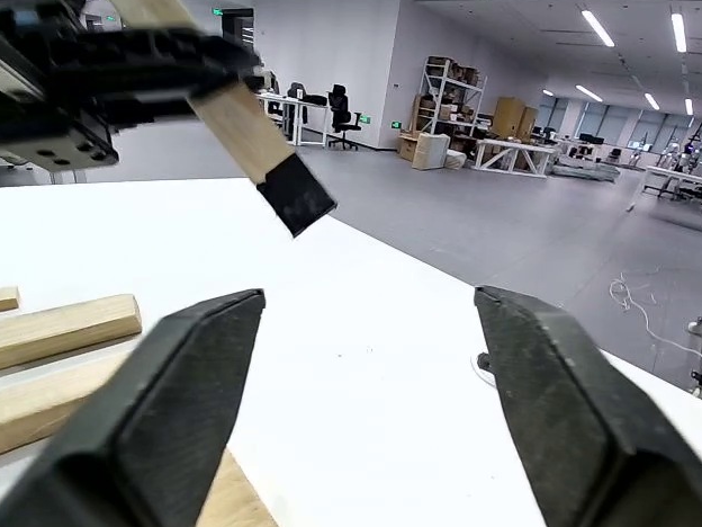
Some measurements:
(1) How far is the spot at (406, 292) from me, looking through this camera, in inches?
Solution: Around 16.9 in
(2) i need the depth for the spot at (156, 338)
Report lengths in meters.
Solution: Around 0.066 m
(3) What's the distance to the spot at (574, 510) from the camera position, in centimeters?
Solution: Around 5.5 cm
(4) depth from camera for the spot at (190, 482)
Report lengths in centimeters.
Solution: Around 6.3 cm
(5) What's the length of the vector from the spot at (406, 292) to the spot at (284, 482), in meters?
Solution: Around 0.273 m
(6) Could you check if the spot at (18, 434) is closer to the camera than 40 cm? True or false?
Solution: True
